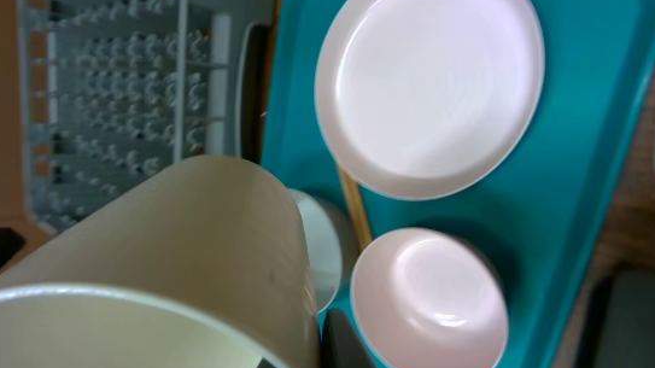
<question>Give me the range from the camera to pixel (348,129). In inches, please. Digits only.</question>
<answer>14</answer>
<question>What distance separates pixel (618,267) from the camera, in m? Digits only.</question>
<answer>0.25</answer>
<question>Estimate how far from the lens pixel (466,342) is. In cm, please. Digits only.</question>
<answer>30</answer>
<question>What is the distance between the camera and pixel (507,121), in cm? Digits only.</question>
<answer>28</answer>
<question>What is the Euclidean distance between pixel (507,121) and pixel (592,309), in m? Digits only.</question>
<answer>0.14</answer>
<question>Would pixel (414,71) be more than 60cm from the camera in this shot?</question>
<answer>Nope.</answer>
